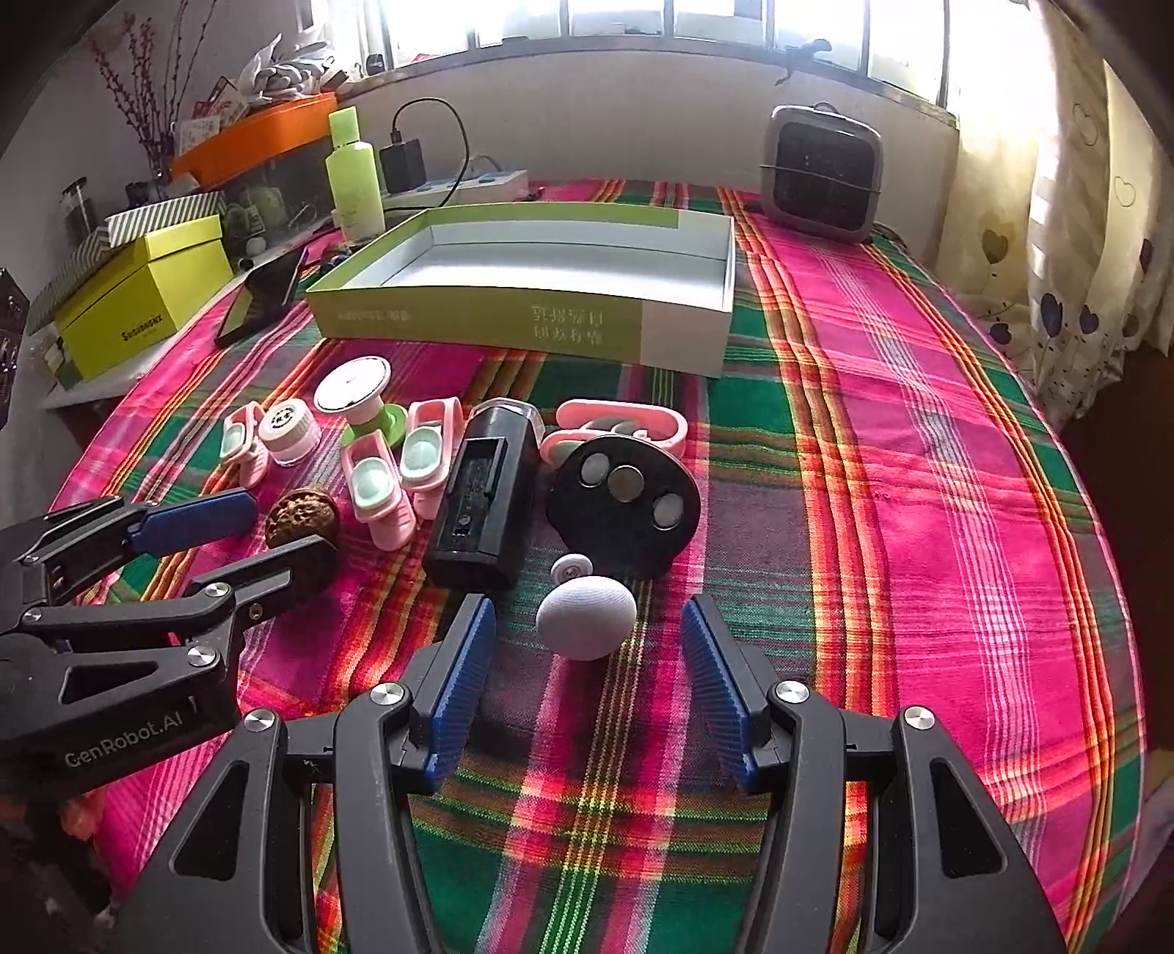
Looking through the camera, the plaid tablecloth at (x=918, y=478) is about 0.153m away.
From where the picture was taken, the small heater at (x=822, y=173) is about 0.296m away.
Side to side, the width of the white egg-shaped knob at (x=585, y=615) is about 0.024m.
